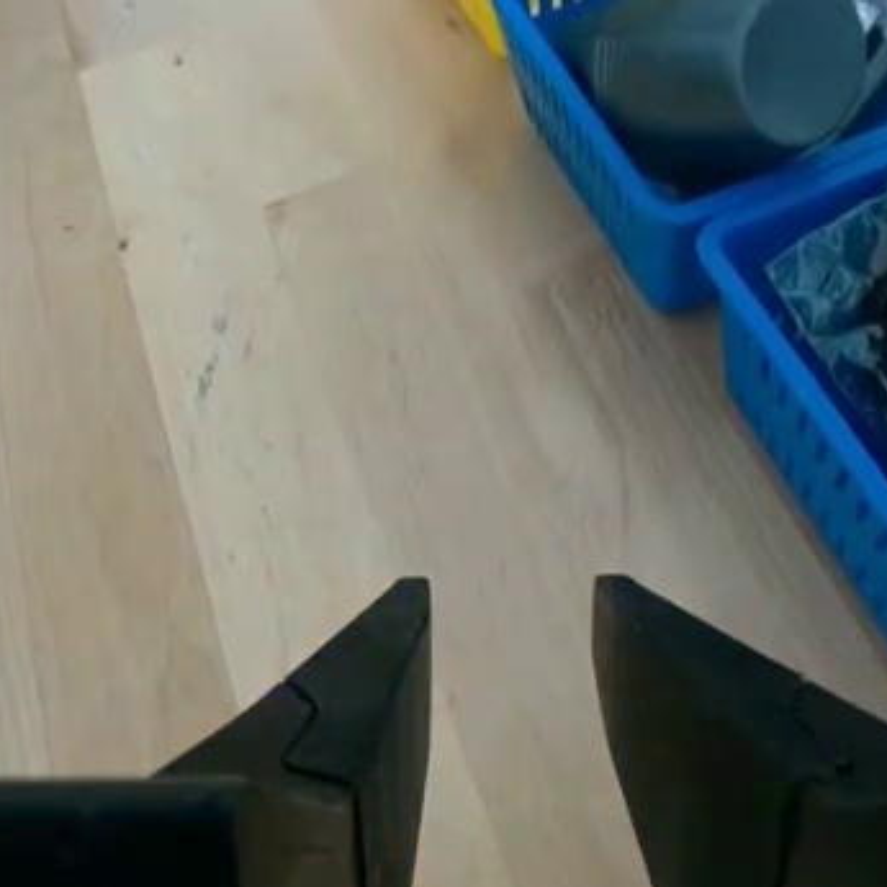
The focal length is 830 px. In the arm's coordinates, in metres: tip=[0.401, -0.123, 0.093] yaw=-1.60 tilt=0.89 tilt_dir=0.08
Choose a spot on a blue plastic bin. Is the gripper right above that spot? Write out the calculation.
Blue plastic bin: at (649, 222)
Going straight down, the gripper lands at: (529, 748)
Error right in the image: about 0.033 m
Error up in the image: about 0.098 m
Image right, in the arm's axes = (cos(yaw), sin(yaw)) = (cos(-1.60), sin(-1.60)) = (-0.029, -1.000)
Image up, in the arm's axes = (-sin(yaw), cos(yaw)) = (1.000, -0.029)
Move = error right * image right + error up * image up = 0.033 * (-0.029, -1.000) + 0.098 * (1.000, -0.029) = (0.097, -0.036) m
New position = tip + move = (0.401, -0.123) + (0.097, -0.036) = (0.498, -0.159) m
Length of the move = sqrt(0.097^2 + (-0.036)^2) = 0.103 m
Lined up (within 0.02 m)? 0.103 >= 0.02, so no
